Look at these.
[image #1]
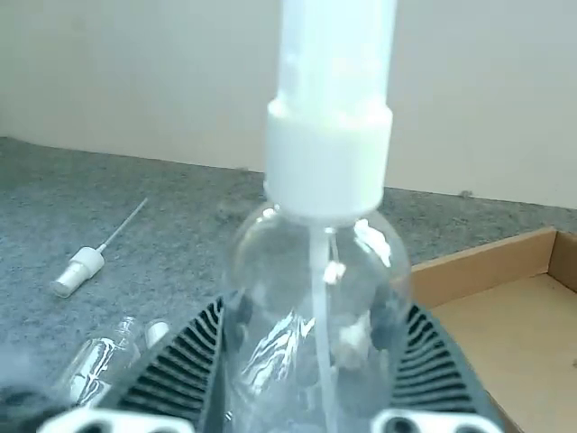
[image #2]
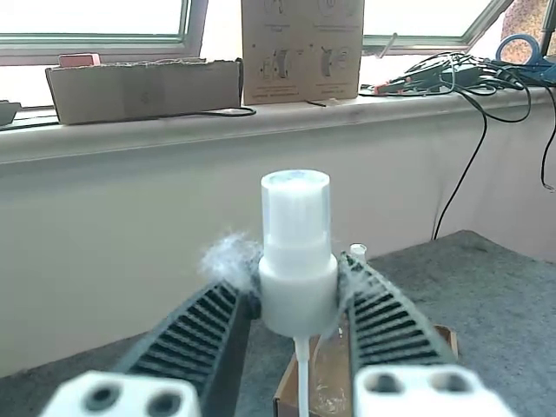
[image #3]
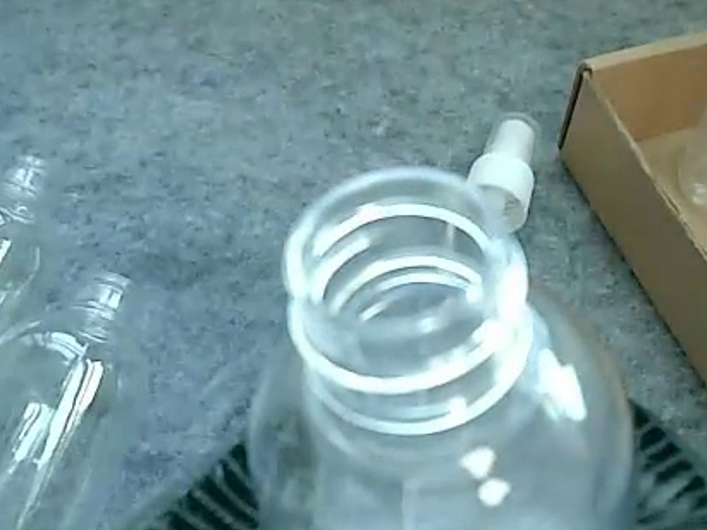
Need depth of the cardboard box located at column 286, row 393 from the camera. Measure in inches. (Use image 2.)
Maybe 14.4 inches.

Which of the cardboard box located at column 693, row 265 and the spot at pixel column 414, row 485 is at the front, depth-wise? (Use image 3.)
The spot at pixel column 414, row 485 sits closer.

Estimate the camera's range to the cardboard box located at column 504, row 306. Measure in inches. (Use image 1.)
The cardboard box located at column 504, row 306 sits about 11.8 inches away.

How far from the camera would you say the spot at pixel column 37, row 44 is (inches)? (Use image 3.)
I'd estimate 12.7 inches.

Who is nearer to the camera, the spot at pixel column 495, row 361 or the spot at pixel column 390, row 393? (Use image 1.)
The spot at pixel column 390, row 393 sits closer.

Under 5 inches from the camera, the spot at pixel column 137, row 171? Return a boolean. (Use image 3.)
False

